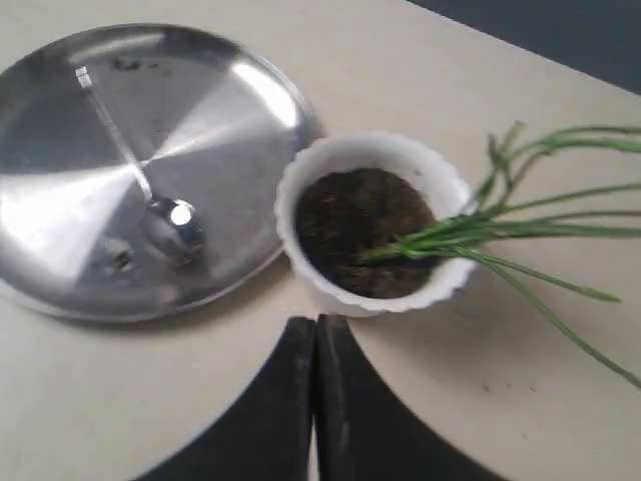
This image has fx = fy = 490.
viewer distance to the spoon near x=174, y=228 (cm): 35.2
true distance the spot at pixel x=351, y=455 to the pot near x=336, y=301 (cm): 22.3
distance the soil near x=346, y=224 to the steel plate near x=50, y=130 (cm): 24.4
camera range to the soil near x=346, y=224 (cm): 33.0
estimated depth of the pot near x=336, y=301 (cm): 28.7
farther from lens, the red flower near x=471, y=228 or the steel plate near x=50, y=130: steel plate
sensor-to-spot at pixel x=360, y=231 distance (cm): 33.4
depth of the spot at pixel x=21, y=274 (cm): 32.4
